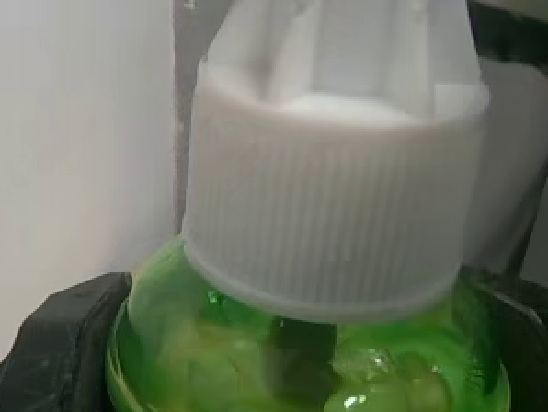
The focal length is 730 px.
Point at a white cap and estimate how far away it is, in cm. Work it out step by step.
Pixel: (344, 98)
Endpoints: (214, 43), (476, 63)
Size in the image = sqrt((476 - 214)^2 + (63 - 43)^2) = 263 px
True size: about 2.2 cm
Depth = focal length * true size / size in the image = 730 * 2.2 / 263 = 6.1 cm
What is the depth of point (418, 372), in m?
0.07
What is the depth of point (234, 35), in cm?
6.1
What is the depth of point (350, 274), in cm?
6.1
